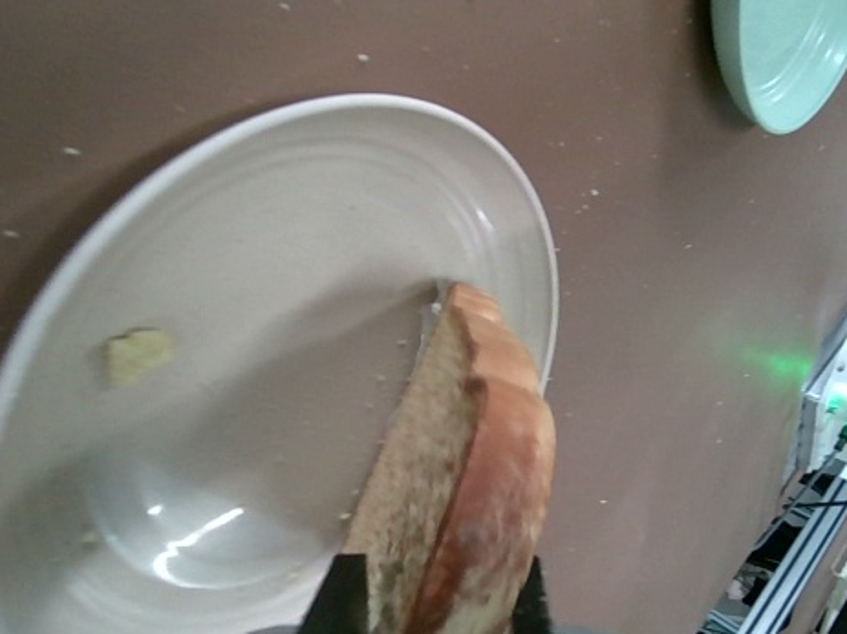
How far from the tips of my gripper is the brown slice? Answer in a sentence.
Answer:
That's about 0.035 m.
